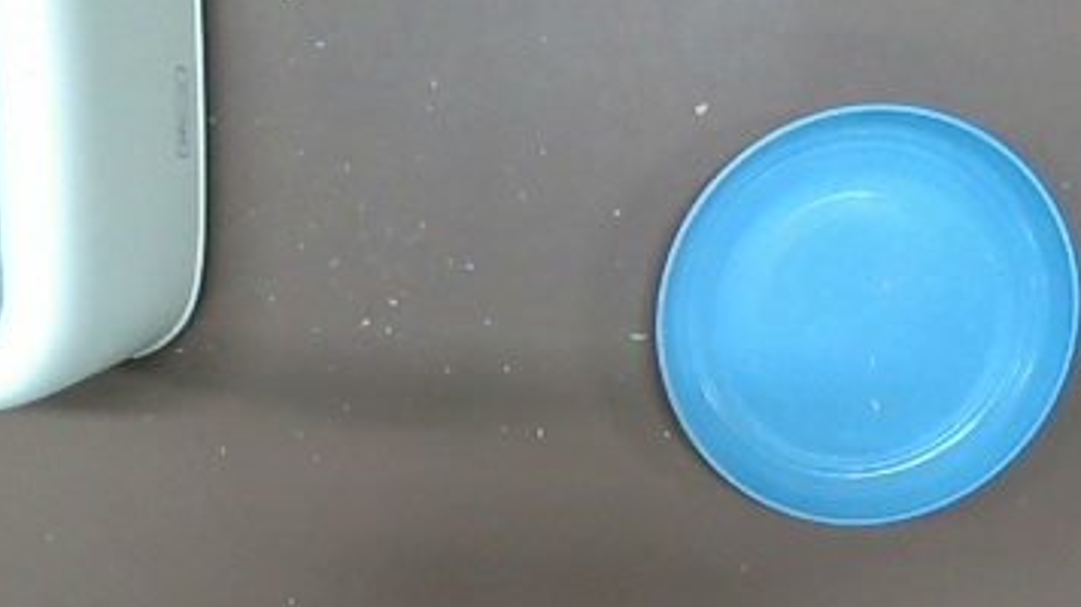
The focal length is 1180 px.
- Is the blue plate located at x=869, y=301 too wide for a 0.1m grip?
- yep
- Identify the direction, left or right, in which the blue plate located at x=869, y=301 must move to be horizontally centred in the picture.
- left
